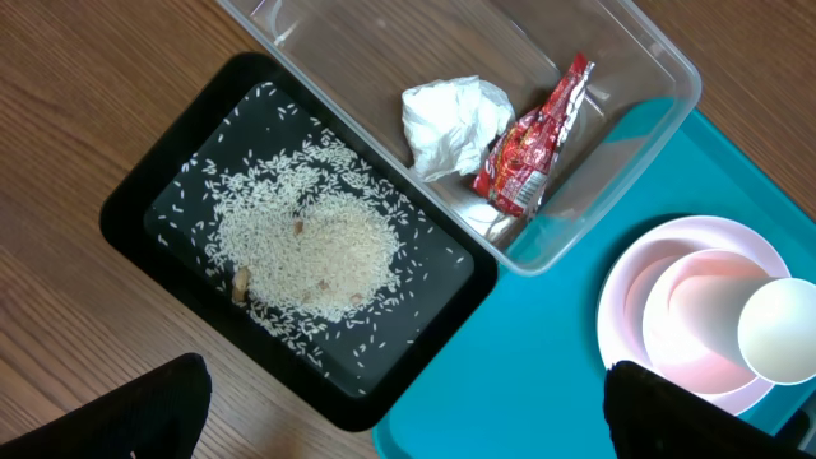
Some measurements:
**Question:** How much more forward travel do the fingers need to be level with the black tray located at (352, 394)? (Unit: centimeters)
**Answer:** approx. 19 centimeters

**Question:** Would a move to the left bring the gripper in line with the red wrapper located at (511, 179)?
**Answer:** no

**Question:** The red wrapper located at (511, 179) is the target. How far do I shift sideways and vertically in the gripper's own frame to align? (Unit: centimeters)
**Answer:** right by 8 centimeters and down by 4 centimeters

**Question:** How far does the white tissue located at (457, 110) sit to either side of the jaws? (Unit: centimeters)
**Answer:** right by 4 centimeters

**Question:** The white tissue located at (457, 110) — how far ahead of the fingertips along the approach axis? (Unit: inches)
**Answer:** approx. 10 inches

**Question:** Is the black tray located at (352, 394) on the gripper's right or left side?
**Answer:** left

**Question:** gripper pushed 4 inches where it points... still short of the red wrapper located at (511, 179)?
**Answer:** yes

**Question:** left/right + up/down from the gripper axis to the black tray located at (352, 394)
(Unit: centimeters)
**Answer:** left by 5 centimeters and down by 22 centimeters

